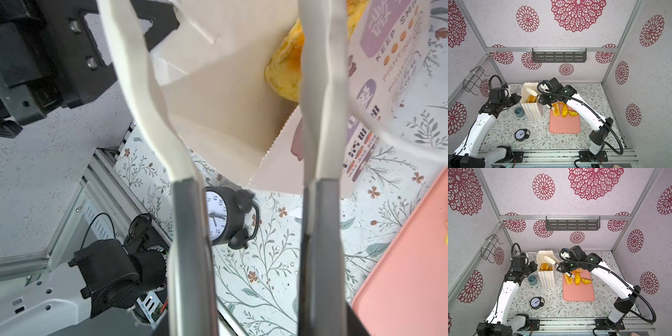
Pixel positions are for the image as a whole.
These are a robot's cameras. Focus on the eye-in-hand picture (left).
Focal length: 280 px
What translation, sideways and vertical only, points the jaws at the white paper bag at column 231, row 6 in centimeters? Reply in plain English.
2.1 centimeters left and 7.6 centimeters up to line up with the white paper bag at column 231, row 6.
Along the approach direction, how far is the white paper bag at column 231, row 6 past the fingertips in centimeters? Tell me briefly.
Close to 19.4 centimeters.
